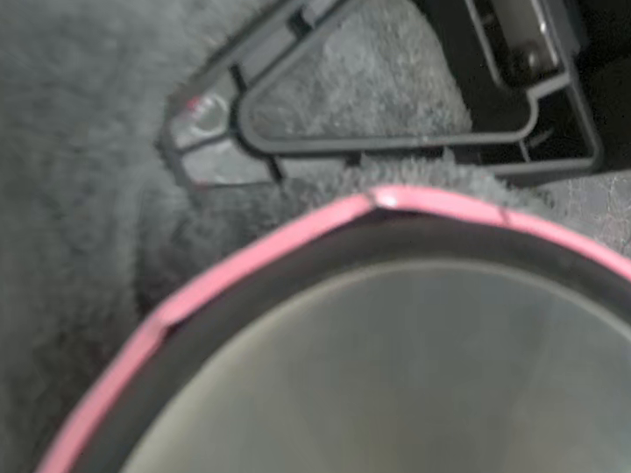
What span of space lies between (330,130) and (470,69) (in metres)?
0.031

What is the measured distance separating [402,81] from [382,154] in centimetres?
1.4

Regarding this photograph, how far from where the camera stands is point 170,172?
85mm

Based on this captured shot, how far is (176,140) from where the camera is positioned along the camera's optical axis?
0.281ft

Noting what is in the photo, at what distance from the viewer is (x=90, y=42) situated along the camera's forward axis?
0.279ft

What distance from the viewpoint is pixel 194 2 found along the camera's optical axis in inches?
3.52

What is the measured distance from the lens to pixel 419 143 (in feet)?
0.335

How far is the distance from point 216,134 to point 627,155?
0.245 ft

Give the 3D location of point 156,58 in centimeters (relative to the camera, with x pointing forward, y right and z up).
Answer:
(8.6, -2.2, 2.4)

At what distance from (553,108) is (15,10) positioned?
8.8 cm

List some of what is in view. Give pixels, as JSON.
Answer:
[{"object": "thermos", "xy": [402, 469]}]

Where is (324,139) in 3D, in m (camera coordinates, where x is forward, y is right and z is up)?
(0.095, 0.002, 0.015)

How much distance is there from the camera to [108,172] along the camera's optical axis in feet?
0.277

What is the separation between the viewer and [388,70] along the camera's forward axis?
101 mm

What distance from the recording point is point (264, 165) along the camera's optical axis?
91 millimetres
